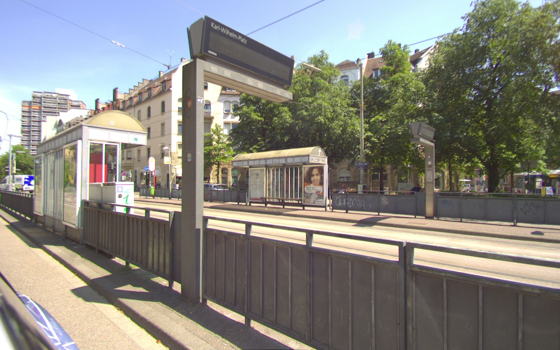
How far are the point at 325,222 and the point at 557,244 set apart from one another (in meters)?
6.21

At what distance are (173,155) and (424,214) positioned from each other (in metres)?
39.5

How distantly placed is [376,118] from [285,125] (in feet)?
24.7

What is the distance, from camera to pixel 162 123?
46004 millimetres

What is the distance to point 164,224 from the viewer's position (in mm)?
10412

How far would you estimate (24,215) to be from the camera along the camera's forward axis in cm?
1123

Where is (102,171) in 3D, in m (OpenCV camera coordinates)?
(-3.91, -0.04, 6.58)

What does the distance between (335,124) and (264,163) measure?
10.7m

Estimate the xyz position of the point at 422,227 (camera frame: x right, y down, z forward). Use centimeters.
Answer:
(448, 158, 888)

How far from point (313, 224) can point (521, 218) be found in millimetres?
6290

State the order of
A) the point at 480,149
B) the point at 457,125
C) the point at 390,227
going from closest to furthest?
the point at 390,227
the point at 457,125
the point at 480,149

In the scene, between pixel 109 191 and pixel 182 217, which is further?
pixel 182 217

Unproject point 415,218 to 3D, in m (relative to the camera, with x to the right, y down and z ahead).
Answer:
(5.03, 1.57, 10.46)

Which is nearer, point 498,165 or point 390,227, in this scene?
point 390,227

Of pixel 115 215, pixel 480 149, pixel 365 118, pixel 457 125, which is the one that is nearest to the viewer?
pixel 115 215

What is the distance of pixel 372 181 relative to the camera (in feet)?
136

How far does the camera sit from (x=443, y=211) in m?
10.2

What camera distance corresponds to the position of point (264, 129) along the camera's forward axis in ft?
102

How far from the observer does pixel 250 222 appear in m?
11.2

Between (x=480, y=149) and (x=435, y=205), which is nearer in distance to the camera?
(x=435, y=205)

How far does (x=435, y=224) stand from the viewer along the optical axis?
9.17 metres

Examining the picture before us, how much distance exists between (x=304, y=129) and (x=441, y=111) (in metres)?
9.78

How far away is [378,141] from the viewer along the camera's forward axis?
2511 cm
